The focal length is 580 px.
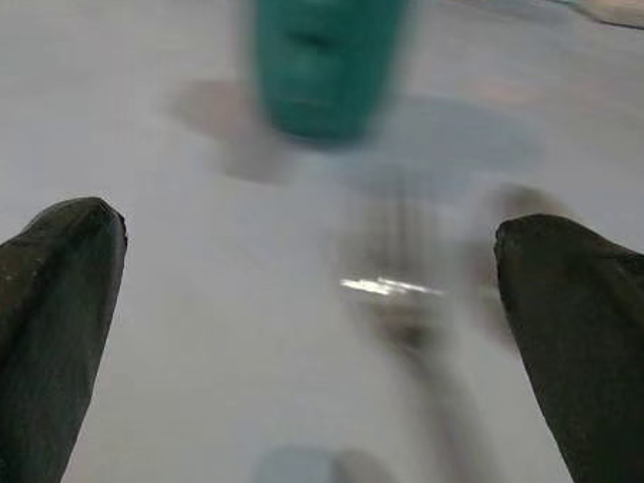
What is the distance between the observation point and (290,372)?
0.157 meters

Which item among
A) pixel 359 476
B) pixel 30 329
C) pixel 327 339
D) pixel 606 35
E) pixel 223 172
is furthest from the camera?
pixel 606 35

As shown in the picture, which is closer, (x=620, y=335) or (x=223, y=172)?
(x=620, y=335)

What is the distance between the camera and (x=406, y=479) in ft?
0.454

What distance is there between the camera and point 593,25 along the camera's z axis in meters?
0.568

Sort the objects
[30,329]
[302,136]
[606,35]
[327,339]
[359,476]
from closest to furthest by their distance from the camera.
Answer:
1. [30,329]
2. [359,476]
3. [327,339]
4. [302,136]
5. [606,35]

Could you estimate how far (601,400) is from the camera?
0.075 metres

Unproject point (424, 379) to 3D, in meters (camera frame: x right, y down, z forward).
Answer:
(0.028, 0.037, 0.162)

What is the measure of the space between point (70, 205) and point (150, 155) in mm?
155

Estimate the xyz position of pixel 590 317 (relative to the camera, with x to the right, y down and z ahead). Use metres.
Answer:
(0.034, 0.009, 0.077)

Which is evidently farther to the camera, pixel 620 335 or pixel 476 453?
pixel 476 453

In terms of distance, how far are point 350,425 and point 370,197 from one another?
0.108 m

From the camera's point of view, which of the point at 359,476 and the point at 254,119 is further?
the point at 254,119

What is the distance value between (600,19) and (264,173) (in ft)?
1.589

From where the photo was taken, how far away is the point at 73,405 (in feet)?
0.247

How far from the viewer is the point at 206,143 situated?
0.824 ft

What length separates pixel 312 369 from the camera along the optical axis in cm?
15.9

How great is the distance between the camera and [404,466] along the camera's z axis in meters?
0.141

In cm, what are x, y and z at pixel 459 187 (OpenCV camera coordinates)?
(5.9, -2.3, 25.4)

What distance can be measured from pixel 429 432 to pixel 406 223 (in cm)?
9.1

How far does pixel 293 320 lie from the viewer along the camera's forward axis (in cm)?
17.3

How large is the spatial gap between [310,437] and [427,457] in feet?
0.092

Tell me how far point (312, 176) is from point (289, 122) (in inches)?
1.47
